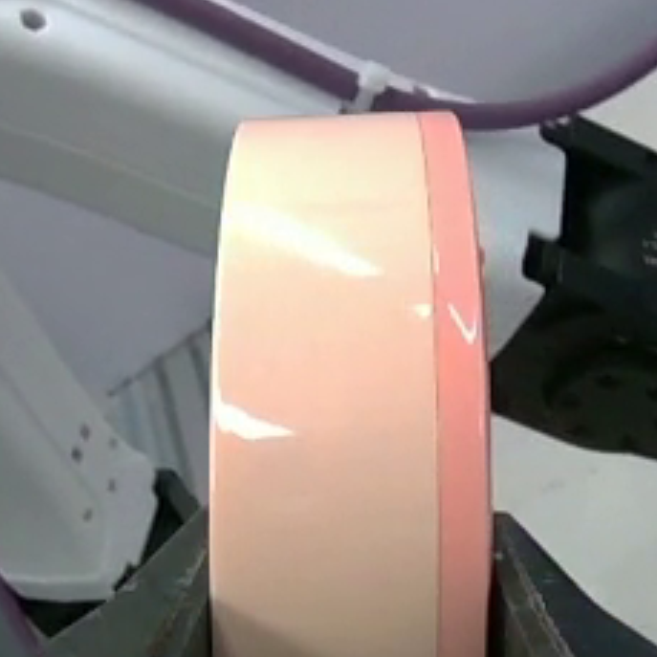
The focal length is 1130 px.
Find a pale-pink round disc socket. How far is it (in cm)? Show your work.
Pixel: (351, 512)
Edge pixels: (210, 487), (489, 487)
Apparent size = 489 − 210 = 279 px
Real size ≈ 2.6 cm
Depth = focal length × real size / apparent size = 1130 × 2.6 / 279 = 10.5 cm
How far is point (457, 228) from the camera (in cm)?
11.6
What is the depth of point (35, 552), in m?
0.449
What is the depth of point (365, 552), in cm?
10.7
